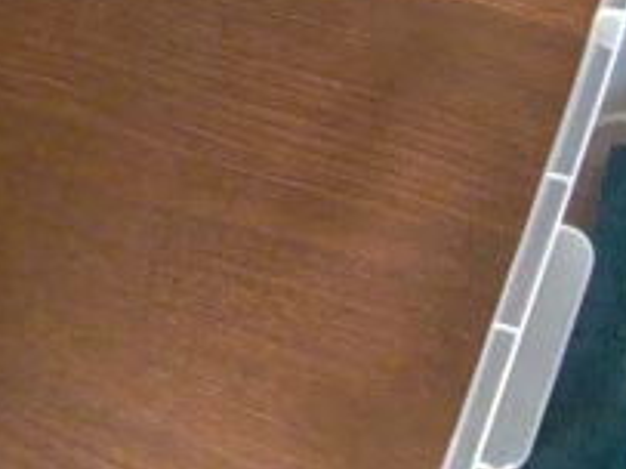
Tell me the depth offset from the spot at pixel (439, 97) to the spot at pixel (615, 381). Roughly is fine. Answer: approx. -9 centimeters
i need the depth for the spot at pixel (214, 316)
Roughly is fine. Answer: approx. 46 centimeters
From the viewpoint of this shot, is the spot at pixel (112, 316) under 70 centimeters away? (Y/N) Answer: Y
